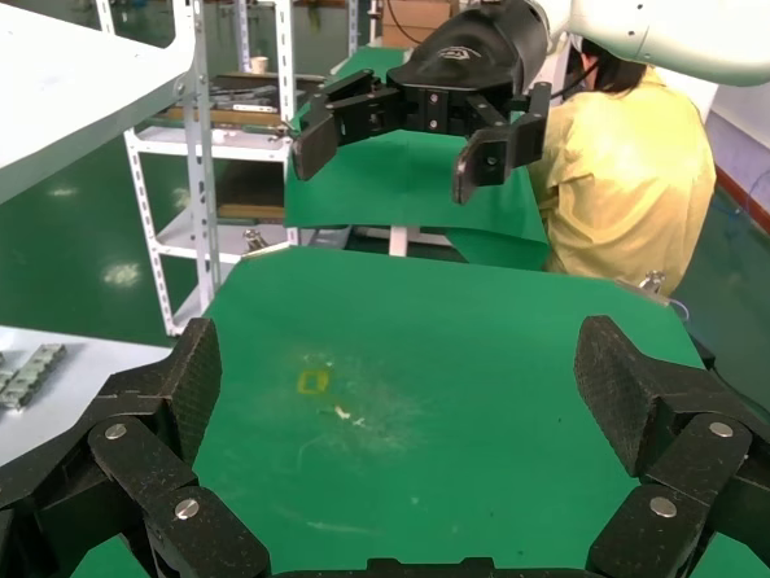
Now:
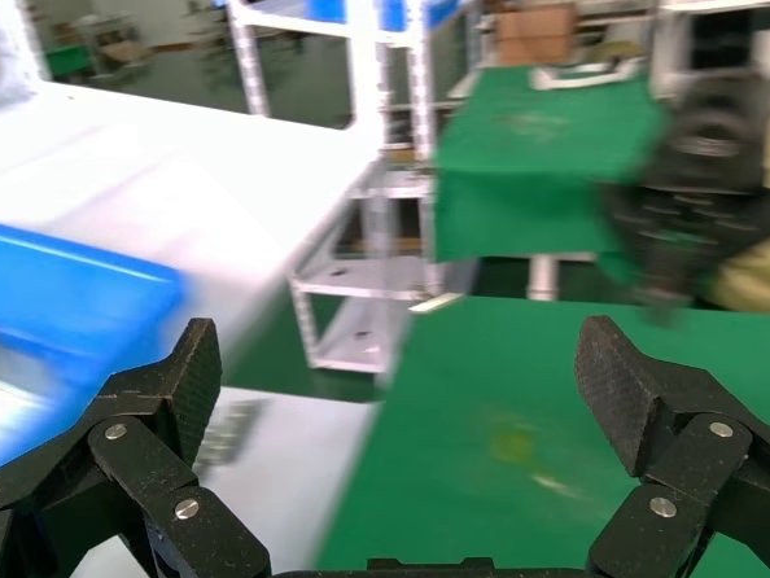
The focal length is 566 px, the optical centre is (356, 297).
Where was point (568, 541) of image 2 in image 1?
[352, 466]
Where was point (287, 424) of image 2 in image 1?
[96, 368]
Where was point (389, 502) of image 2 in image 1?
hidden
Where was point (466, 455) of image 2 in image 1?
[264, 388]
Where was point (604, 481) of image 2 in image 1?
[393, 411]
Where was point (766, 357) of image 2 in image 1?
[557, 306]
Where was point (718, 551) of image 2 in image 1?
[482, 468]
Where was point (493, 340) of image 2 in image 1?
[313, 285]
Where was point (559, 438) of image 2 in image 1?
[358, 373]
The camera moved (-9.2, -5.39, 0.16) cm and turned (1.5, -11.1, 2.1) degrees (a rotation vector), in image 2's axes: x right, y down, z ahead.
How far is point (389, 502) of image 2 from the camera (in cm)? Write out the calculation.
Match in image 1: hidden, so can't triangulate
Estimated depth: about 54.9 cm
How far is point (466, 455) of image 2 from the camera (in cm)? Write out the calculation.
Match in image 1: (264, 388)
Lens distortion: small
Without the rotation = (264, 388) rotated by (-1.5, 11.1, -2.1) degrees = (378, 403)
Parallax in x = 378 - 466 = -88 px
Pixels from centre = 378 - 356 = 22 px
Depth = (focal length * move right - pixels from centre * move ahead) / parallax = (566 * (-9.2) - 22 * 0.16) / (-88) = (-5207.2 - 3.52) / (-88) = -5210.72 / (-88) = 59.2 cm
